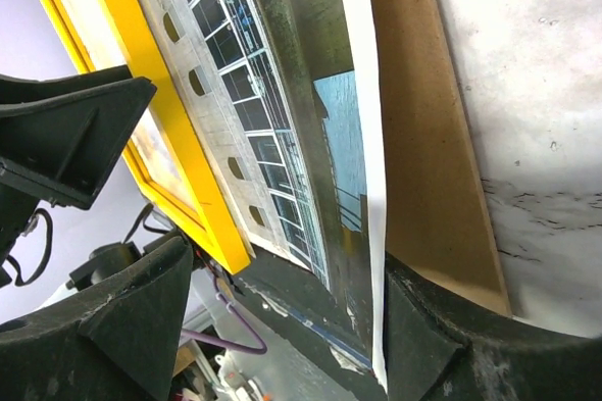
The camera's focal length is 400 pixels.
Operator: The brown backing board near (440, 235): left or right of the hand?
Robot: right
